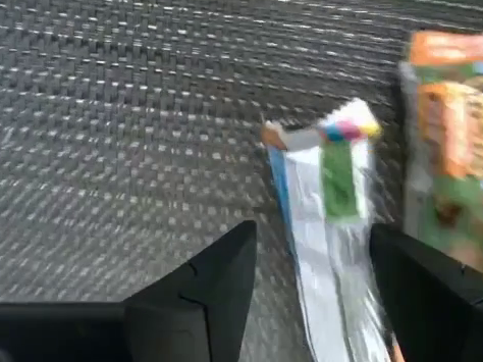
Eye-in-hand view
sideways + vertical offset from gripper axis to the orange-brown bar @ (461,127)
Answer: Right 0.049 m, up 0.034 m.
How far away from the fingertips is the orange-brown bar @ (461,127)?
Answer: Approximately 0.062 m.
